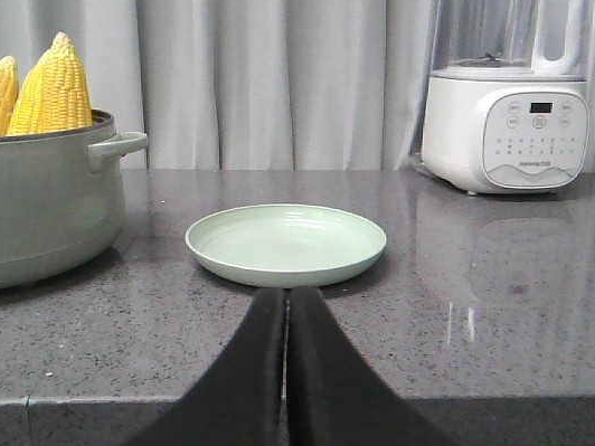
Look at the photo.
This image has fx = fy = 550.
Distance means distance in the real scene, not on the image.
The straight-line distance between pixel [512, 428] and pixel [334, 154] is 64.7 cm.
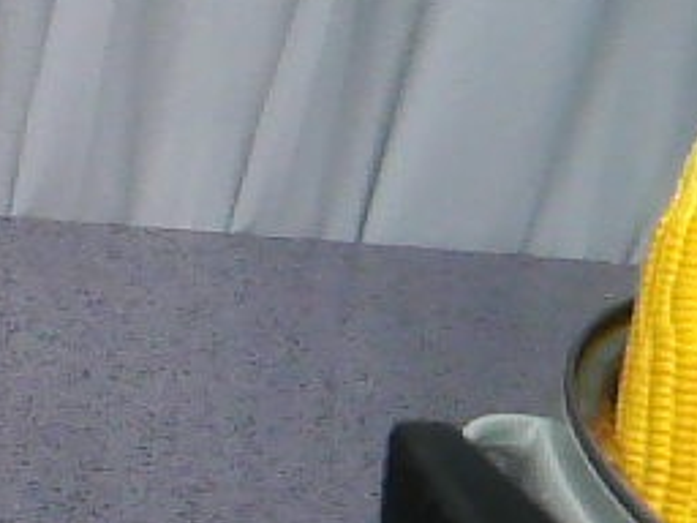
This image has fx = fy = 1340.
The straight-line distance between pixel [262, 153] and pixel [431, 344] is 14.8 cm.
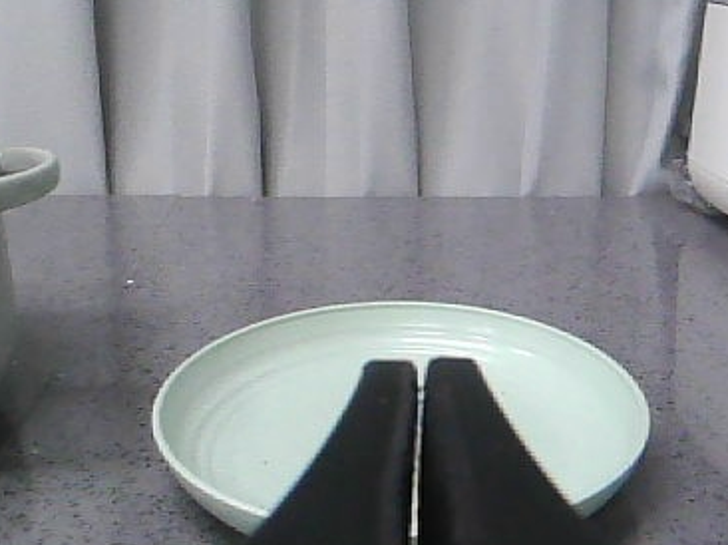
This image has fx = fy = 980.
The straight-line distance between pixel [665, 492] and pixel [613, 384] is 4.9 cm.
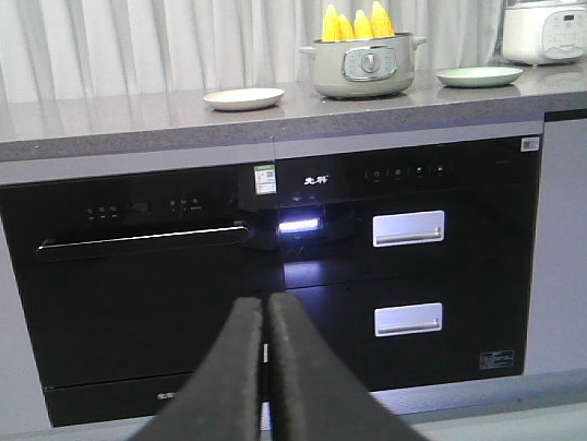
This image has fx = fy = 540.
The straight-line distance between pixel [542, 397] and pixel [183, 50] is 141.4 cm.
